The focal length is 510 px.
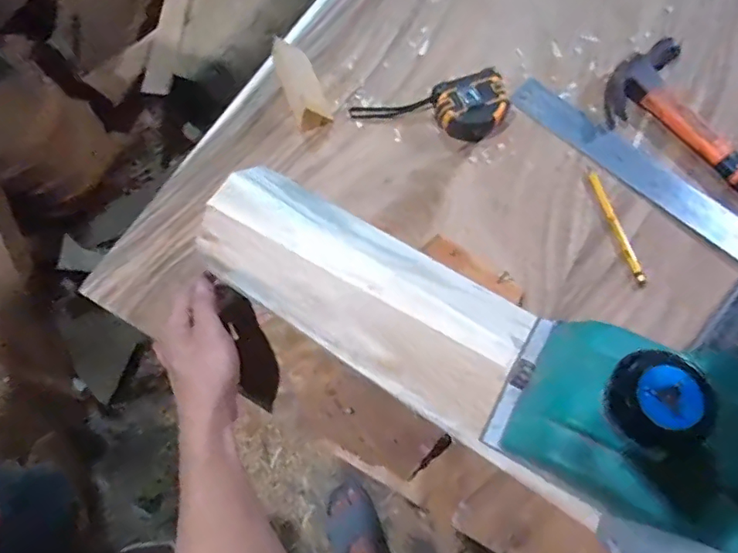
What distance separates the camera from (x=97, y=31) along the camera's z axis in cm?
153.1

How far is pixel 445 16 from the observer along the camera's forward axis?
25.66 inches

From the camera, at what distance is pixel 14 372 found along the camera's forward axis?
1.220m

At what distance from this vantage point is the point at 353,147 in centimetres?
57.0

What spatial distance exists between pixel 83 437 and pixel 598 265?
4.278 feet

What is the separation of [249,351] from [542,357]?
0.887 feet

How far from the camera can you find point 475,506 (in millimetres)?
443

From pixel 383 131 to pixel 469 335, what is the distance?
11.89 inches

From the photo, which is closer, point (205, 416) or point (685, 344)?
point (205, 416)

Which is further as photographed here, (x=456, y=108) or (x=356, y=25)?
(x=356, y=25)

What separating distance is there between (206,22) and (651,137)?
49.51 inches

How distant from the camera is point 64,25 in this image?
1428 millimetres

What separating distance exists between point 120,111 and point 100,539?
3.679 feet

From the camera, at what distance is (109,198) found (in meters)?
1.359

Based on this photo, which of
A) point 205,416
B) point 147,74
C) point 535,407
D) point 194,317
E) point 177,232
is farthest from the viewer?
point 147,74

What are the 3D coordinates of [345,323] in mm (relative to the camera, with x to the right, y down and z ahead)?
(-19, 37, 403)

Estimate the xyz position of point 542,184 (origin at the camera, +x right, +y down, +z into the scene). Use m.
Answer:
(0.188, -0.099, 0.564)

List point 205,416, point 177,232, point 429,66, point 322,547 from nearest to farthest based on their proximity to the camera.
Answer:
point 205,416 < point 177,232 < point 429,66 < point 322,547

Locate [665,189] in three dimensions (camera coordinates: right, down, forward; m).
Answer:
(0.316, -0.093, 0.562)

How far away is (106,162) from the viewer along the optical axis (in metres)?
1.347

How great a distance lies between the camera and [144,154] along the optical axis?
1397mm

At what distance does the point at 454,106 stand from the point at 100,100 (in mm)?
1236

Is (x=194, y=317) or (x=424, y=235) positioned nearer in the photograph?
(x=194, y=317)
